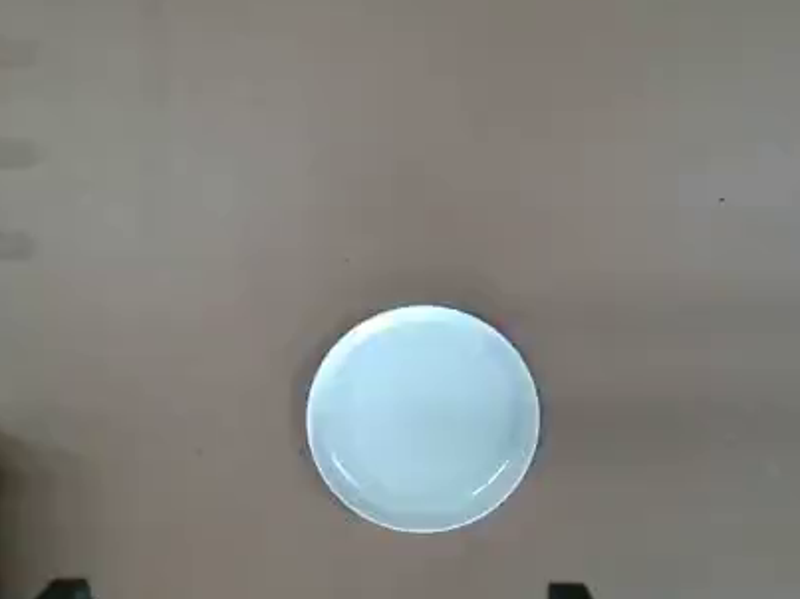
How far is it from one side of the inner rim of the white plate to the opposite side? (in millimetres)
168
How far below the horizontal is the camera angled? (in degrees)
85
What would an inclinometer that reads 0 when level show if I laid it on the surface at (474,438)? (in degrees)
2
